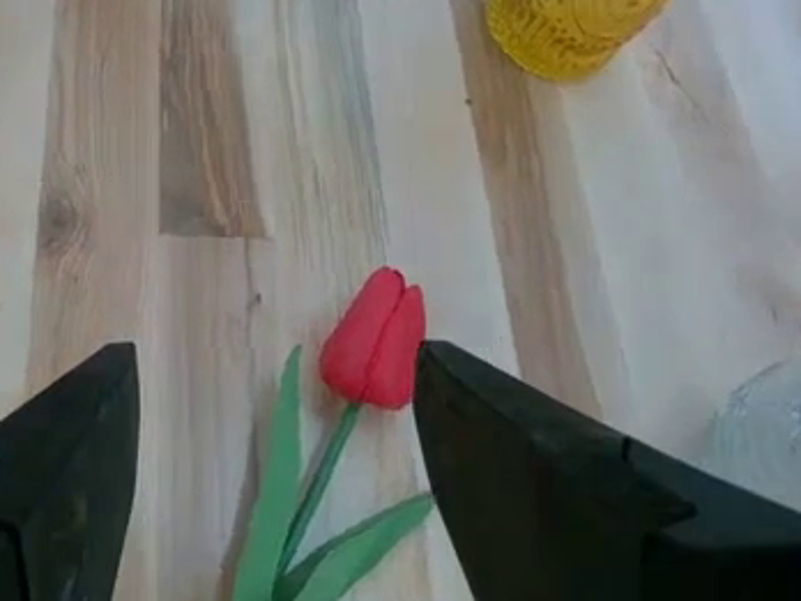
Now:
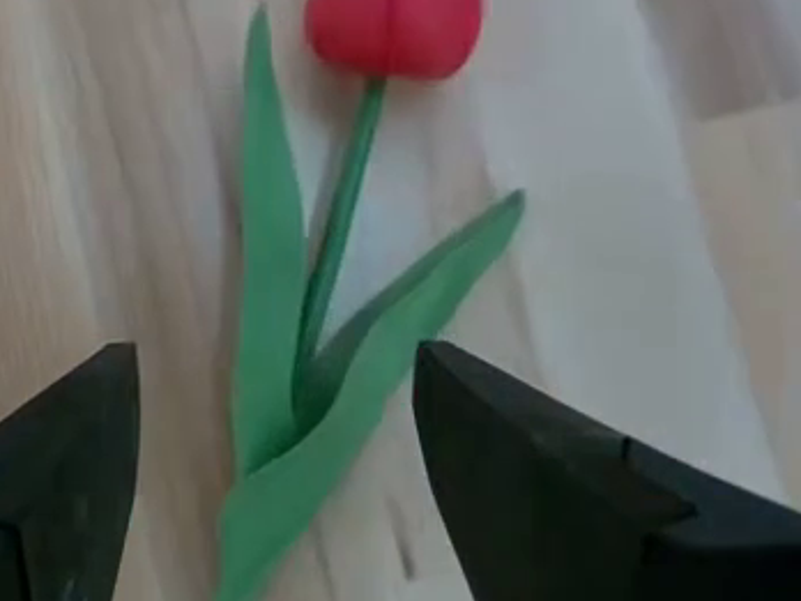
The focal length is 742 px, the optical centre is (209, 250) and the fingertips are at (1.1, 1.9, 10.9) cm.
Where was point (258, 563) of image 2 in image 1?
out of view
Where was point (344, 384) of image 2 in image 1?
[304, 588]
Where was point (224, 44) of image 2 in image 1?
[270, 360]
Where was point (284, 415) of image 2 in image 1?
[266, 598]
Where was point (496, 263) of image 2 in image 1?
[412, 532]
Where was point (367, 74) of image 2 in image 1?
[350, 399]
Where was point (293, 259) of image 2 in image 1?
[290, 489]
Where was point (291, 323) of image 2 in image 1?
[281, 536]
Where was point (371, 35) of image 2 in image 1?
[356, 378]
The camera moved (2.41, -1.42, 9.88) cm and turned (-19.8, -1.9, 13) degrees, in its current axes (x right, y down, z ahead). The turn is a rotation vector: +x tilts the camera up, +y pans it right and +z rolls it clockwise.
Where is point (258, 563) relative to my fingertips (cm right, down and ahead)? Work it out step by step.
In image 1: out of view, so can't triangulate
Estimated depth ≈ 14.2 cm
Right of the camera = (x - centre x) · depth / focal length = (258 - 209) · 14.2 / 742 = 0.9 cm
Down from the camera = (y - centre y) · depth / focal length = (563 - 250) · 14.2 / 742 = 6.0 cm
From the fingertips = (right, down, depth) - fingertips = (0.9, 6.0, 14.2) - (1.1, 1.9, 10.9) = (-0.2, 4.1, 3.3) cm
Would closing now pinch that exact spot? no
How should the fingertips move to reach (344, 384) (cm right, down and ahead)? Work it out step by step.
In image 1: (304, 588)
Lens distortion: small
With the camera's turn undone = (304, 588) rotated by (19.8, 1.9, -13) degrees = (361, 284)
Parallax in y = 284 - 384 = -100 px
Pixels from centre = 284 - 250 = 34 px
Depth = (focal length · move down - pixels from centre · move ahead) / parallax = (742 · (-1.42) - 34 · 9.88) / (-100) = (-1053.64 - 335.92) / (-100) = -1389.56 / (-100) = 13.9 cm
Right of the camera = (x - centre x) · depth / focal length = (344 - 209) · 13.9 / 742 = 2.5 cm
Down from the camera = (y - centre y) · depth / focal length = (384 - 250) · 13.9 / 742 = 2.5 cm
From the fingertips = (right, down, depth) - fingertips = (2.5, 2.5, 13.9) - (1.1, 1.9, 10.9) = (1.4, 0.6, 3.0) cm
Would closing now pinch that exact spot? no
